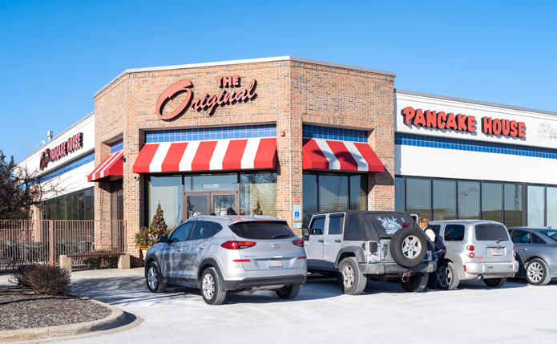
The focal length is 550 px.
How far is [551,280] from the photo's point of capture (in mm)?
16266

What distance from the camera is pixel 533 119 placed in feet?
84.2

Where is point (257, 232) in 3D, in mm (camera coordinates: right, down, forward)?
(-405, 1183, 10609)

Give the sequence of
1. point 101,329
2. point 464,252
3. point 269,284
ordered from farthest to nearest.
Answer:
point 464,252, point 269,284, point 101,329

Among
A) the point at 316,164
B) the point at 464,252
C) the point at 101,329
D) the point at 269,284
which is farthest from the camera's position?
the point at 316,164

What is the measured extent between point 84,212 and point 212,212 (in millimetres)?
10179

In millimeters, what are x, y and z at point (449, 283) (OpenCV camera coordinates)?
(4152, 2710, 13289)

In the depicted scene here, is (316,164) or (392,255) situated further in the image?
(316,164)

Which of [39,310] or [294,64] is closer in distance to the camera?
[39,310]

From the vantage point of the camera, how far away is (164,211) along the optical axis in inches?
811

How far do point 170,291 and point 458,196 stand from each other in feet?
49.0

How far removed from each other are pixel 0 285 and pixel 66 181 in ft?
57.1

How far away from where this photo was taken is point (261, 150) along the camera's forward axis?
19031 millimetres

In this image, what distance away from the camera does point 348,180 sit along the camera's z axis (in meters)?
21.0

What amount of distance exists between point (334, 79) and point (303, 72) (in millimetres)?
1351

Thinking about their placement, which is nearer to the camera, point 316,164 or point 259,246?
point 259,246

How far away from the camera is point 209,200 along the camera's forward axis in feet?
66.4

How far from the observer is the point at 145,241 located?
19672 mm

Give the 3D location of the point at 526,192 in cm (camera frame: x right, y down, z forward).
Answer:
(1157, 94, 2553)

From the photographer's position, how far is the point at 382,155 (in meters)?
21.0

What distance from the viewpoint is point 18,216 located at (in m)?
22.6

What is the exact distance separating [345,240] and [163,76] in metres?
10.8

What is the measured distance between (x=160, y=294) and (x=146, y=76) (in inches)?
415
